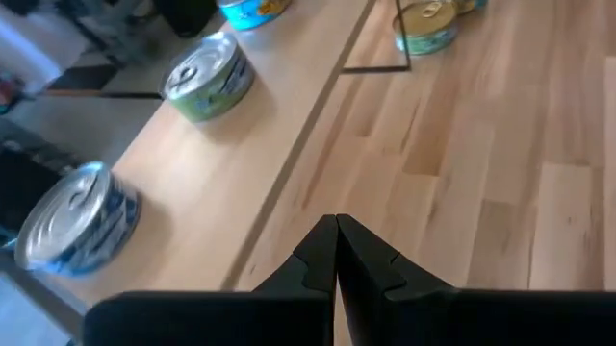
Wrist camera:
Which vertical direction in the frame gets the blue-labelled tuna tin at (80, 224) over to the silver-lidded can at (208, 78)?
up
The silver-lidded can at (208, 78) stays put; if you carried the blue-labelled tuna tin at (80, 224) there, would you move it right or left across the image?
right
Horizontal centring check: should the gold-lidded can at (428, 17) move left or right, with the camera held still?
left
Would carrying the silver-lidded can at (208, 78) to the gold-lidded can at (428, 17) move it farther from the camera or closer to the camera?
farther
